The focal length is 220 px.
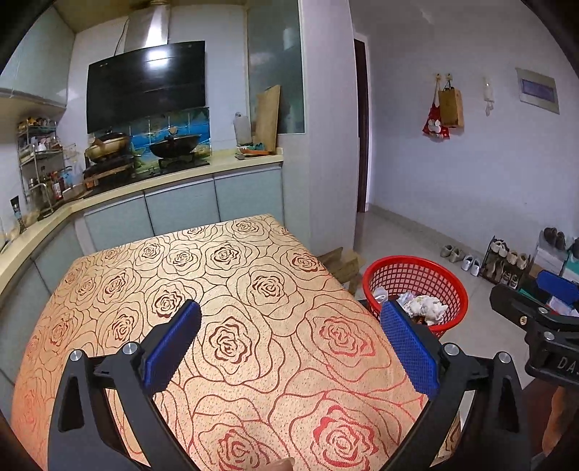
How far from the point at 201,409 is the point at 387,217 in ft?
8.106

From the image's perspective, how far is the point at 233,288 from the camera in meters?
0.361

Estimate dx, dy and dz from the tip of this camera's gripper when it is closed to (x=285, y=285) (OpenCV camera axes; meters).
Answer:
(-0.005, 0.038, 0.234)

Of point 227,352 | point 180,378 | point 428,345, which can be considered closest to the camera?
point 428,345

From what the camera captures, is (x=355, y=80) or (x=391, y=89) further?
(x=391, y=89)

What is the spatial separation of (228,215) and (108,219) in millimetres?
652

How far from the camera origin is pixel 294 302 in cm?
32.8

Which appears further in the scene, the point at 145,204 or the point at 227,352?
the point at 145,204

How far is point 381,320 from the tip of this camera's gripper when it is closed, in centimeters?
5.6

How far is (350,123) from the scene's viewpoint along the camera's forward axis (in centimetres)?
97.7

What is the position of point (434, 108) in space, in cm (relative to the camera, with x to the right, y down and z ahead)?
(125.2, -114.0, 135.9)

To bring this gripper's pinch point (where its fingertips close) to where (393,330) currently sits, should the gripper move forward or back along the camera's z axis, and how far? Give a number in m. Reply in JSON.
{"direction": "back", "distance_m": 0.039}

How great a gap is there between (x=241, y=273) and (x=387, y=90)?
92.46 inches

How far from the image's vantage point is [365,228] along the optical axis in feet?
6.897

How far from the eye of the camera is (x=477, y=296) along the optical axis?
3.606ft

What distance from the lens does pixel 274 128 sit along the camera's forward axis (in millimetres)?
1092

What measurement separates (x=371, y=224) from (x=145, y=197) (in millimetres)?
1988

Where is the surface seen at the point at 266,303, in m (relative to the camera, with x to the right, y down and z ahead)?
(-0.034, 0.095, 0.326)

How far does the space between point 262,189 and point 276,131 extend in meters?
0.355

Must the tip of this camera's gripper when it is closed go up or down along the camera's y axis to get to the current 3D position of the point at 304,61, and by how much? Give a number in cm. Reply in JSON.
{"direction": "up", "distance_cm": 82.3}

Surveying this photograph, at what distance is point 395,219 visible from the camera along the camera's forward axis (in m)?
2.208

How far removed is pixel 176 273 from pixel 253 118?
1.387 m

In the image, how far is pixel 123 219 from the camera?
34.17 inches

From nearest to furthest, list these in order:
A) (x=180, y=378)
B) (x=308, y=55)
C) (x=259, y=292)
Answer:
(x=180, y=378)
(x=259, y=292)
(x=308, y=55)

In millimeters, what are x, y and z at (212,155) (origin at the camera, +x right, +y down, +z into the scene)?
(-549, -608, 1454)

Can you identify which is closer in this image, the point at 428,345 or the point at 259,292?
the point at 428,345

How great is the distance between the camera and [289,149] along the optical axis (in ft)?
3.554
